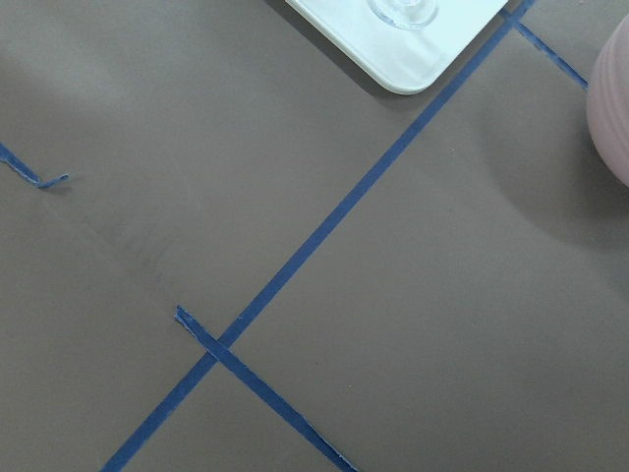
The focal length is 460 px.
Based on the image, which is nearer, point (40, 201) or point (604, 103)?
point (40, 201)

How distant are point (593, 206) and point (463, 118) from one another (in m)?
0.139

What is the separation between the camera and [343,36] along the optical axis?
1.286 ft

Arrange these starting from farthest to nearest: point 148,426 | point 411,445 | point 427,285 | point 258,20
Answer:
1. point 258,20
2. point 427,285
3. point 411,445
4. point 148,426

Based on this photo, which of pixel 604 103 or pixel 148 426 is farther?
pixel 604 103

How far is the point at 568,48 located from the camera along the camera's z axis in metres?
0.438

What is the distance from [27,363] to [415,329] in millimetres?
266

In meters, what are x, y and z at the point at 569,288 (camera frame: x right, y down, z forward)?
(0.211, 0.041, 0.378)

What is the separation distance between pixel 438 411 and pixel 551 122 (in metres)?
0.275

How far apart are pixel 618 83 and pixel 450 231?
16.3cm

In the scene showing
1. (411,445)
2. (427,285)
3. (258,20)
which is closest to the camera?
(411,445)

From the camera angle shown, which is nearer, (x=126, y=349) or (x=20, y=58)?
(x=126, y=349)

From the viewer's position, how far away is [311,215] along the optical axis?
35.0 centimetres

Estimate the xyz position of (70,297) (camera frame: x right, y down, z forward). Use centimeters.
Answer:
(-16.4, 3.9, 30.5)

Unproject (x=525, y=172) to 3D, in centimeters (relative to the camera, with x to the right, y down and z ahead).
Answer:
(18.2, -5.7, 39.6)

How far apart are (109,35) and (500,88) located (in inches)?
13.09

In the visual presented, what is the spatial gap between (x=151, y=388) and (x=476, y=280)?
0.828 ft

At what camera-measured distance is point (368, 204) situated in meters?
0.361

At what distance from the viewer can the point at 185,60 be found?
0.360m

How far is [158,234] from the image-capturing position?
0.326 m

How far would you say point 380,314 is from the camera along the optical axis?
343mm

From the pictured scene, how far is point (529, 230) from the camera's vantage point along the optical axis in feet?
1.257

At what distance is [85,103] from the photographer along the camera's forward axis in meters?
0.337
